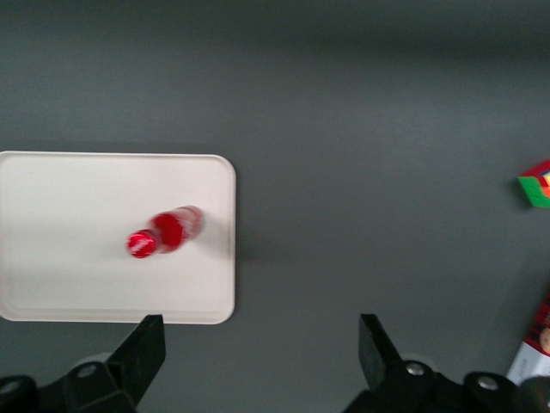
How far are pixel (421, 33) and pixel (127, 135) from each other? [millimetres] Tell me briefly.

Around 477 mm.

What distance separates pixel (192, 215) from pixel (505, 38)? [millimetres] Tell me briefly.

Around 550 mm, point to point.

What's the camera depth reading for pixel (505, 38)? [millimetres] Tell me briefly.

510 mm from the camera.

